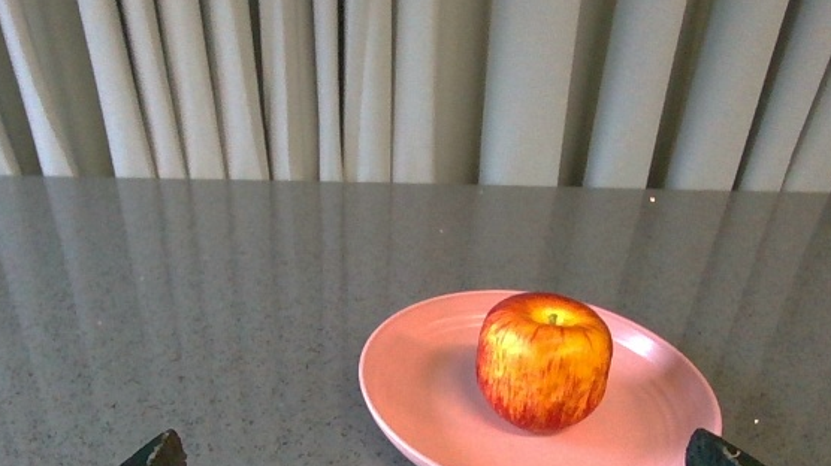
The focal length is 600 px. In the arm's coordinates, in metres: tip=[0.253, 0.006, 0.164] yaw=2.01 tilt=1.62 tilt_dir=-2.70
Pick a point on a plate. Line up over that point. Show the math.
Plate: pixel (616, 462)
Spot straight below the gripper: below the image
Error right in the image ≈ 0.124 m
Error up in the image ≈ 0.155 m
Image right, in the arm's axes = (cos(yaw), sin(yaw)) = (cos(2.01), sin(2.01)) = (-0.425, 0.905)
Image up, in the arm's axes = (-sin(yaw), cos(yaw)) = (-0.905, -0.425)
Move = error right × image right + error up × image up = 0.124 × (-0.425, 0.905) + 0.155 × (-0.905, -0.425) = (-0.193, 0.046) m
New position = tip + move = (0.253, 0.006) + (-0.193, 0.046) = (0.060, 0.052) m
Length of the move = √((-0.193)² + 0.046²) = 0.198 m
Lined up before moving (within 0.02 m)? 0.198 ≥ 0.02, so no
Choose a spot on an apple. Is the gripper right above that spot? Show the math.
Apple: pixel (543, 357)
Spot straight below the gripper: below the image
Error right in the image ≈ 0.078 m
Error up in the image ≈ 0.167 m
Image right, in the arm's axes = (cos(yaw), sin(yaw)) = (cos(2.01), sin(2.01)) = (-0.425, 0.905)
Image up, in the arm's axes = (-sin(yaw), cos(yaw)) = (-0.905, -0.425)
Move = error right × image right + error up × image up = 0.078 × (-0.425, 0.905) + 0.167 × (-0.905, -0.425) = (-0.184, 0.000) m
New position = tip + move = (0.253, 0.006) + (-0.184, 0.000) = (0.069, 0.006) m
Length of the move = √((-0.184)² + 0.000²) = 0.184 m
Lined up (within 0.02 m)? 0.184 ≥ 0.02, so no
